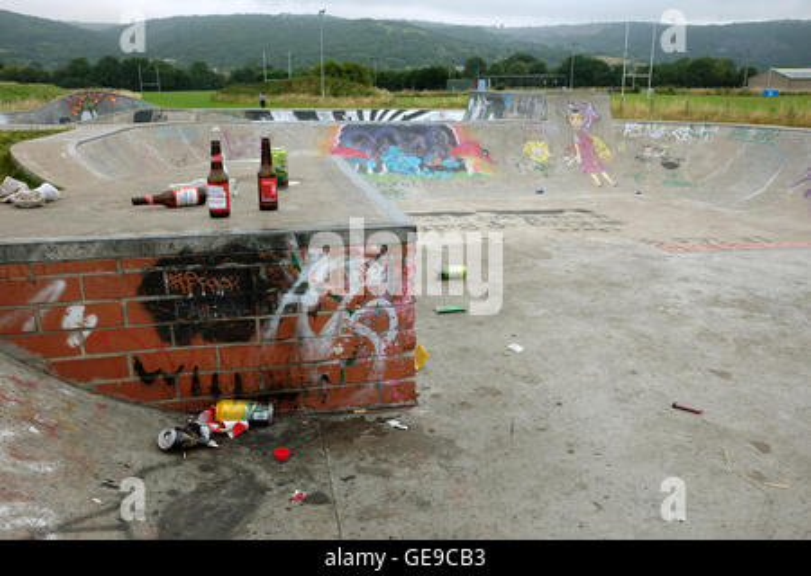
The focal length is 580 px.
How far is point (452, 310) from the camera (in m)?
6.871
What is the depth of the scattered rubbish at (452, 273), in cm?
821.1
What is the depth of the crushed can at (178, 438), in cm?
337.3
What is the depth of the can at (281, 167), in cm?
544.5
